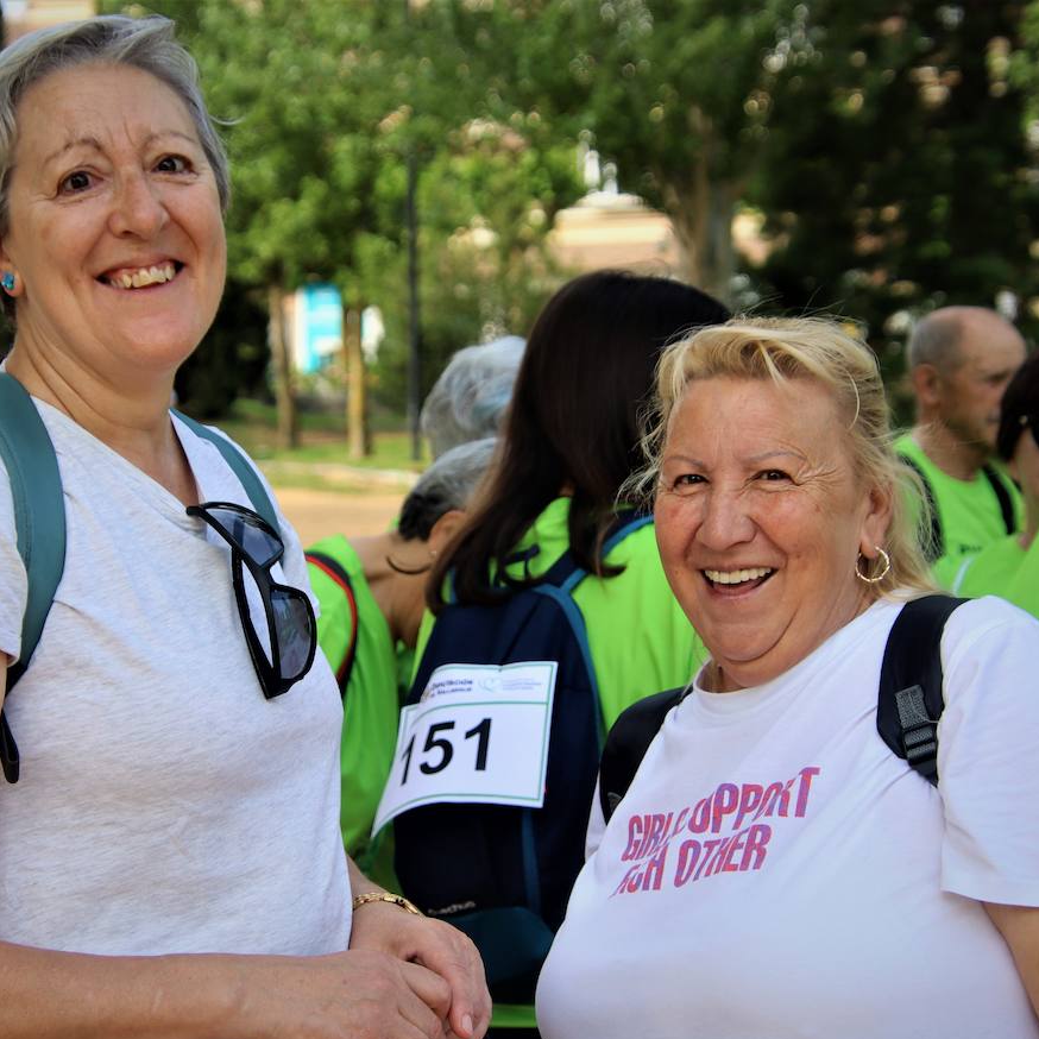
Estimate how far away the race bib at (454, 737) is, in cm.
267.8
